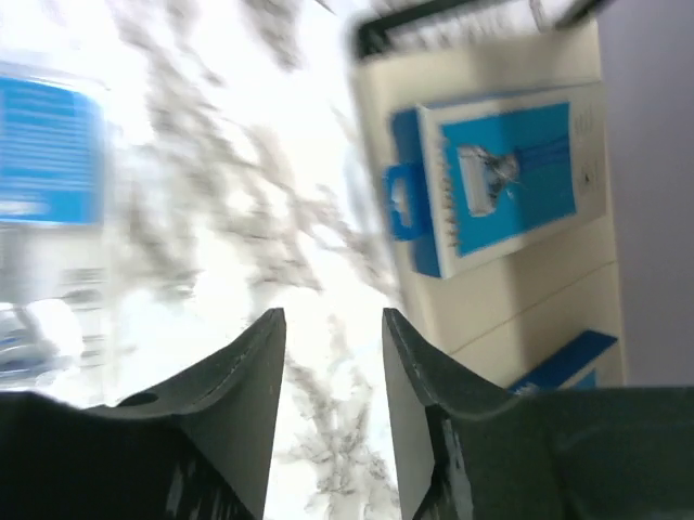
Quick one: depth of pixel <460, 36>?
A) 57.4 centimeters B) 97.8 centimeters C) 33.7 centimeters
C
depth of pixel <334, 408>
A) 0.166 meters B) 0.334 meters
B
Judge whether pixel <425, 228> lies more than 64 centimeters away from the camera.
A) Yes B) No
B
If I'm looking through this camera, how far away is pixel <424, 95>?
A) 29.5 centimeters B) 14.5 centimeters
A
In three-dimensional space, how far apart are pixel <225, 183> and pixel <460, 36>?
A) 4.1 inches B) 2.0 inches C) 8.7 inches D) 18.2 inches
C
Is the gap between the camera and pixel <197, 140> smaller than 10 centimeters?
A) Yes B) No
B
